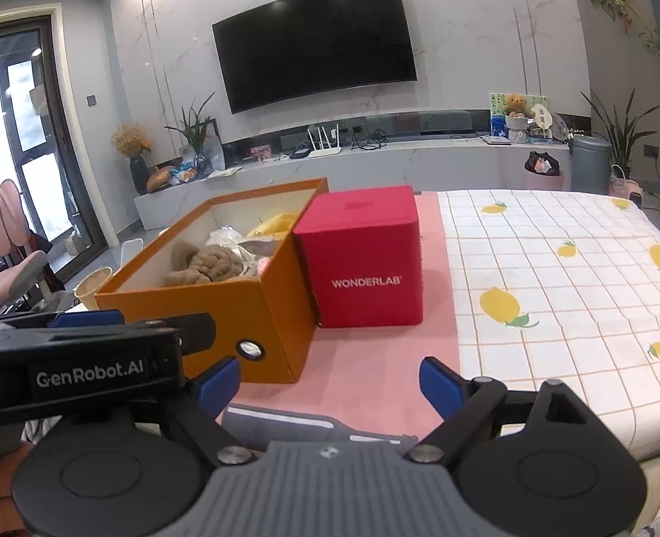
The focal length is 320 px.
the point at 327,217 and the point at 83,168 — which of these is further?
the point at 83,168

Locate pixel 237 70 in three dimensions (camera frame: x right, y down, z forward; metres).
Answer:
(-0.593, -1.288, 1.768)

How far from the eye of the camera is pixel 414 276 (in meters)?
0.30

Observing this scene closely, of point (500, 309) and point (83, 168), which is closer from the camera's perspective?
point (500, 309)

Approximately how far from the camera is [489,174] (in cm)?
161.2

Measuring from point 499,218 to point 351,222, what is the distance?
13.78 inches

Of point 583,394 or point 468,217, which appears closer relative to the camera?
point 583,394

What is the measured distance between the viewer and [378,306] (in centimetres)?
32.5

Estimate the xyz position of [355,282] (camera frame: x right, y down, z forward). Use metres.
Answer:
(0.025, 0.013, 0.315)

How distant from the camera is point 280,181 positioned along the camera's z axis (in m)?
1.97

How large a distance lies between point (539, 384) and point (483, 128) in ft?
6.38

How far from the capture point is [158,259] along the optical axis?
15.59 inches

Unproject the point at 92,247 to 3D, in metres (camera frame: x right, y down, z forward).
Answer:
(-1.995, -0.196, 2.205)

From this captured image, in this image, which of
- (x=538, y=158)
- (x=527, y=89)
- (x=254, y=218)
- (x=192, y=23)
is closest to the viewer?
(x=254, y=218)

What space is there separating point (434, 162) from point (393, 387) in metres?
1.65

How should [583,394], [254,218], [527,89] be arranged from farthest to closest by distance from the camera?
[527,89]
[254,218]
[583,394]

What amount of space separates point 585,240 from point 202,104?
94.55 inches

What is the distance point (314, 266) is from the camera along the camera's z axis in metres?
0.31

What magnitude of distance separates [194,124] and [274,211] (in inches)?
83.33

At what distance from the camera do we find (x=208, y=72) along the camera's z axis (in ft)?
6.22

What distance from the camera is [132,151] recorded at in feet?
7.04

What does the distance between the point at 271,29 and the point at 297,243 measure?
1956mm

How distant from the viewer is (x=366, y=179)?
183.0cm
